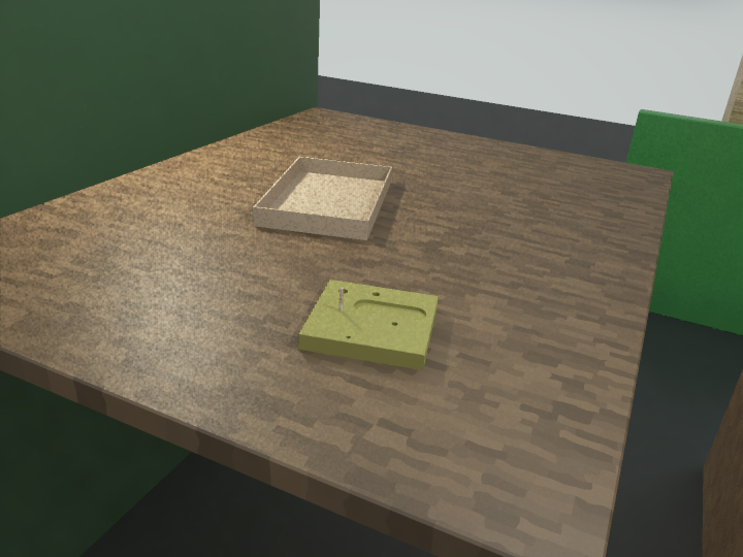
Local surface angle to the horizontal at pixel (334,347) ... 90 deg
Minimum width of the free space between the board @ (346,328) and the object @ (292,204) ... 161 mm
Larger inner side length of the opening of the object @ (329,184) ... 246 mm
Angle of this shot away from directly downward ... 63 deg
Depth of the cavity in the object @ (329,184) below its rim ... 26 mm
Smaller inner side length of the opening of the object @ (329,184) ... 158 mm
